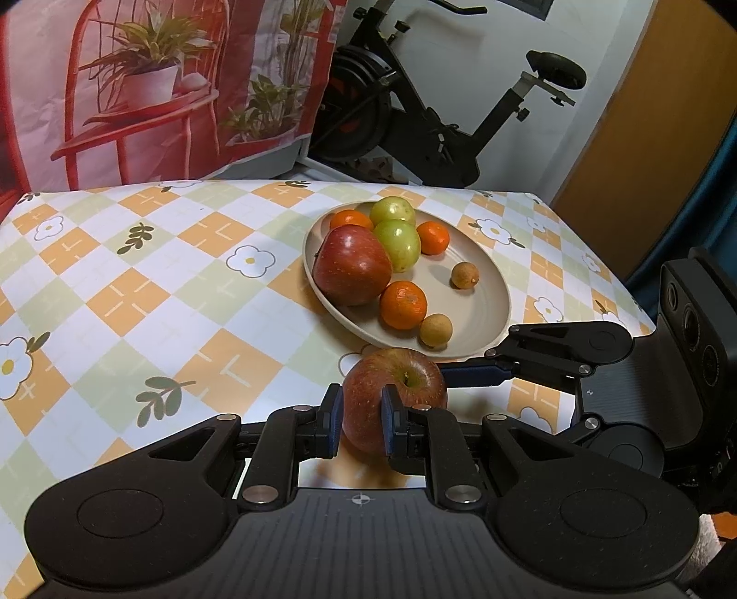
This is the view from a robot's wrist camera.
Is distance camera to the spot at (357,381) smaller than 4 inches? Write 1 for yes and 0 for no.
0

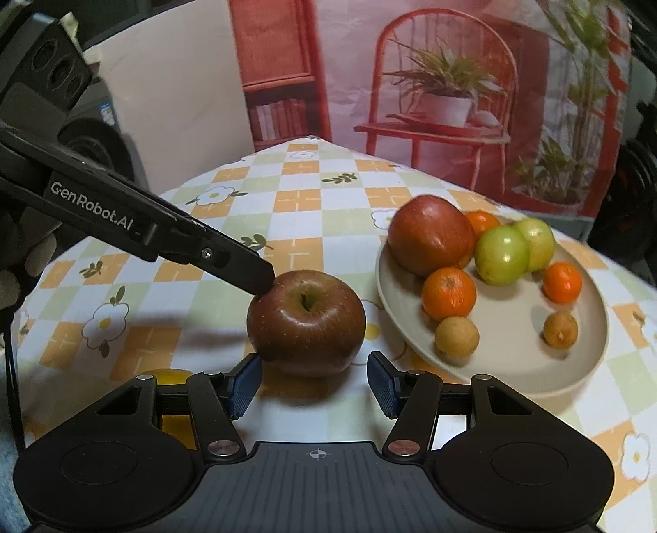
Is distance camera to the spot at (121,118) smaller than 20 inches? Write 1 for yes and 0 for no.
0

